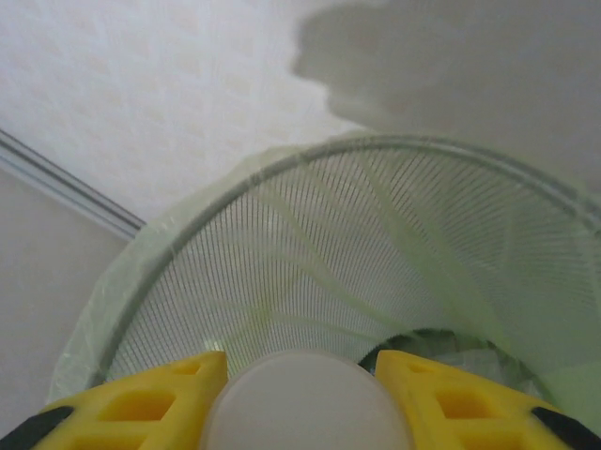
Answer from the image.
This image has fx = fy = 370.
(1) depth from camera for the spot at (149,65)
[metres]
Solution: I'd estimate 0.350 metres.
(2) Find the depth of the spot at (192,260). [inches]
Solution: About 8.5 inches from the camera.
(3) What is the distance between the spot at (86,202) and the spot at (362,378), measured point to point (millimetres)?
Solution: Approximately 703 millimetres.
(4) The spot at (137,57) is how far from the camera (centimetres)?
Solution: 34.4 centimetres, roughly.
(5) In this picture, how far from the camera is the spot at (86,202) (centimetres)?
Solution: That's 65.0 centimetres.
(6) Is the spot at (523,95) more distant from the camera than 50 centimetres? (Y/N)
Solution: N
